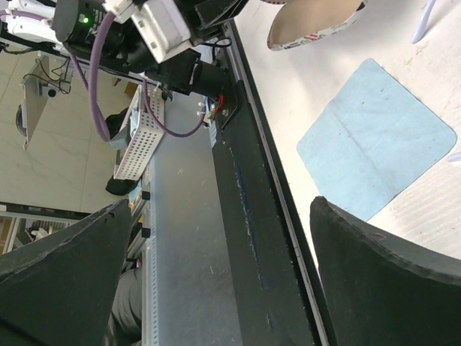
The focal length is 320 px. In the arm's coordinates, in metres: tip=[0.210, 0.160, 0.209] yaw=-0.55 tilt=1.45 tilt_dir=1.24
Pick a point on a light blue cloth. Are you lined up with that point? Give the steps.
Light blue cloth: at (377, 139)
Spot straight below the gripper: (444, 245)
Offset right in the picture ≈ -0.031 m
Offset up in the picture ≈ 0.106 m
Picture right, in the arm's axes = (cos(yaw), sin(yaw)) = (cos(-0.55), sin(-0.55)) = (0.853, -0.523)
Picture up, in the arm's axes = (-sin(yaw), cos(yaw)) = (0.523, 0.853)
Move = offset right · picture right + offset up · picture up = -0.031 · (0.853, -0.523) + 0.106 · (0.523, 0.853) = (0.029, 0.107) m
New position = tip + move = (0.210, 0.160) + (0.029, 0.107) = (0.239, 0.267) m
Distance to move = √(0.029² + 0.107²) = 0.111 m
Lined up (within 0.02 m)? 0.111 ≥ 0.02, so no
